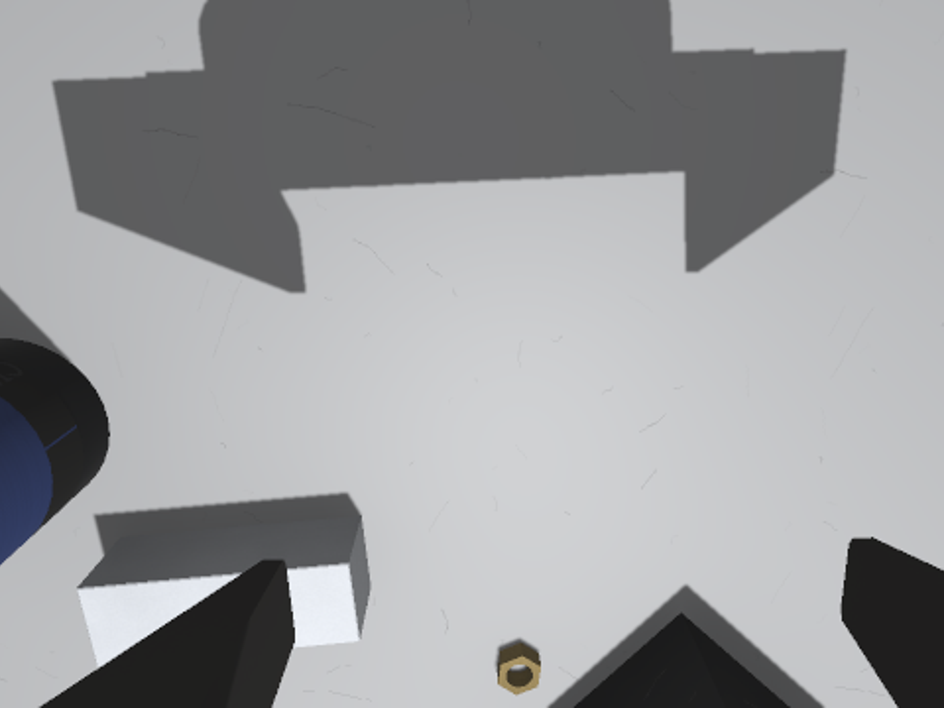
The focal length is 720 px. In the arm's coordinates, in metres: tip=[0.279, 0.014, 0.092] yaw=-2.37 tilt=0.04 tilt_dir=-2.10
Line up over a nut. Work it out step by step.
Nut: at (524, 677)
Where the gripper would land: (521, 388)
Error right in the image: about -0.002 m
Error up in the image: about -0.096 m
Image right, in the arm's axes = (cos(yaw), sin(yaw)) = (cos(-2.37), sin(-2.37)) = (-0.717, -0.697)
Image up, in the arm's axes = (-sin(yaw), cos(yaw)) = (0.697, -0.717)
Move = error right * image right + error up * image up = -0.002 * (-0.717, -0.697) + (-0.096) * (0.697, -0.717) = (-0.065, 0.070) m
New position = tip + move = (0.279, 0.014) + (-0.065, 0.070) = (0.214, 0.084) m
Distance to move = sqrt((-0.065)^2 + 0.070^2) = 0.096 m
Lined up before moving (within 0.02 m)? 0.096 >= 0.02, so no
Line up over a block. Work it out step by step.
Block: at (213, 557)
Where the gripper would land: (521, 388)
Error right in the image: about -0.086 m
Error up in the image: about -0.039 m
Image right, in the arm's axes = (cos(yaw), sin(yaw)) = (cos(-2.37), sin(-2.37)) = (-0.717, -0.697)
Image up, in the arm's axes = (-sin(yaw), cos(yaw)) = (0.697, -0.717)
Move = error right * image right + error up * image up = -0.086 * (-0.717, -0.697) + (-0.039) * (0.697, -0.717) = (0.034, 0.088) m
New position = tip + move = (0.279, 0.014) + (0.034, 0.088) = (0.313, 0.102) m
Distance to move = sqrt(0.034^2 + 0.088^2) = 0.094 m
Lined up before moving (within 0.02 m)? 0.094 >= 0.02, so no
